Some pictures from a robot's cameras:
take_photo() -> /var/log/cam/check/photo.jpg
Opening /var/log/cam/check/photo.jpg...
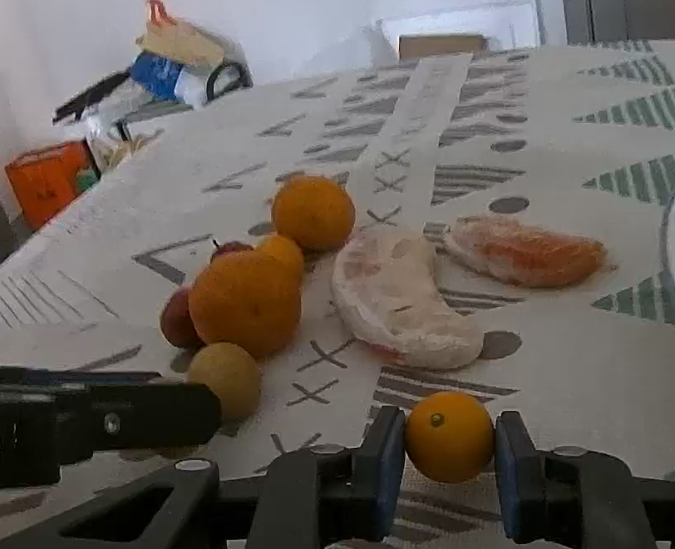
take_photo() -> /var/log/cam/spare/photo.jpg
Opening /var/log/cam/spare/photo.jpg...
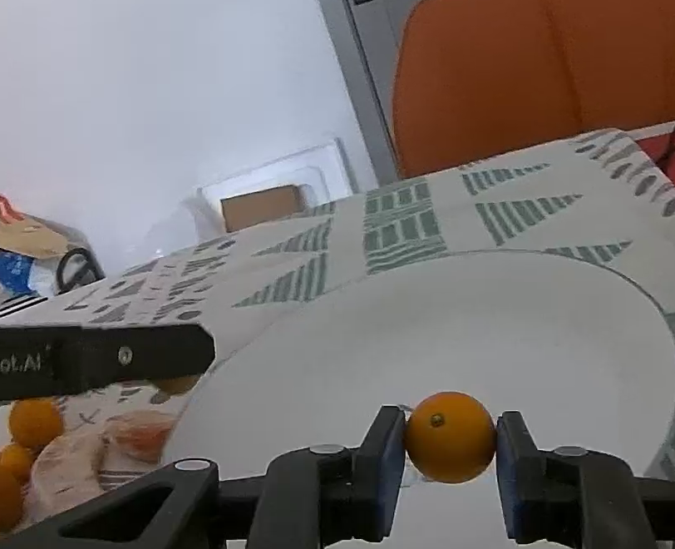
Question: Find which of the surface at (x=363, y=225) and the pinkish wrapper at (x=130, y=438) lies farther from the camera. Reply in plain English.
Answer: Between the surface at (x=363, y=225) and the pinkish wrapper at (x=130, y=438), the greater distance from the camera belongs to the surface at (x=363, y=225).

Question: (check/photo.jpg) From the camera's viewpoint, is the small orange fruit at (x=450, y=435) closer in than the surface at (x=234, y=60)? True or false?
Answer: True

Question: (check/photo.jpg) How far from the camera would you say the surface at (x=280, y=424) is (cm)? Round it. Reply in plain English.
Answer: Relative to the camera, the surface at (x=280, y=424) sits at a depth of 21 centimetres.

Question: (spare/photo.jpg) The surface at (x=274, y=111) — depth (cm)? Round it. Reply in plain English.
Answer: The surface at (x=274, y=111) has a depth from the camera of 178 centimetres.

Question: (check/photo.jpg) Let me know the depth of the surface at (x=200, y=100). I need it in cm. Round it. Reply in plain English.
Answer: The range from the camera to the surface at (x=200, y=100) is 179 centimetres.

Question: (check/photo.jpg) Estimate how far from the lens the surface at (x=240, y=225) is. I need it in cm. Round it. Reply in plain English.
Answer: The surface at (x=240, y=225) sits 34 centimetres from the camera.

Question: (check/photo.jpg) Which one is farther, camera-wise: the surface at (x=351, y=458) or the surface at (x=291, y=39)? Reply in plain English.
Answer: As for the surface at (x=351, y=458) and the surface at (x=291, y=39), the farther away is the surface at (x=291, y=39).

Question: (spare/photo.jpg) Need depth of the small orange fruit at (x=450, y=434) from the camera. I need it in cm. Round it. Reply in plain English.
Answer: The small orange fruit at (x=450, y=434) lies at roughly 12 centimetres from the camera.

